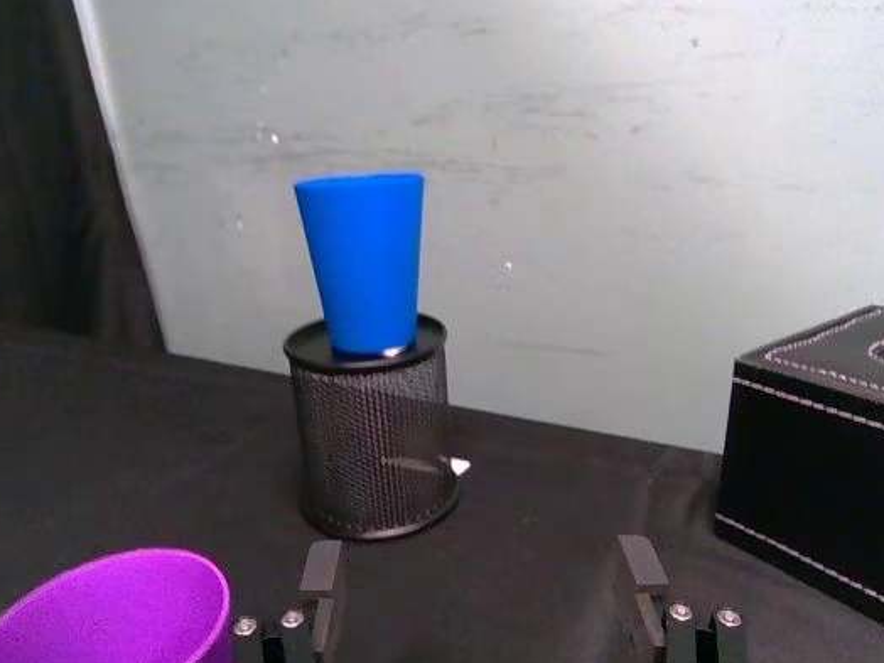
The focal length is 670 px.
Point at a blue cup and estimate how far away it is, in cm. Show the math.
Location: (366, 264)
Endpoints: (312, 267), (419, 267)
Apparent size = 419 − 312 = 107 px
Real size ≈ 5.1 cm
Distance from the camera = focal length × real size ÷ apparent size = 670 × 5.1 ÷ 107 = 31.9 cm
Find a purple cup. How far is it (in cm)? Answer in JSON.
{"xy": [103, 652], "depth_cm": 20.0}
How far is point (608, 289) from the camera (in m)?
0.683
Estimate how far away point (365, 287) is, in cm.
31.0
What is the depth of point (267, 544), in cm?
34.6
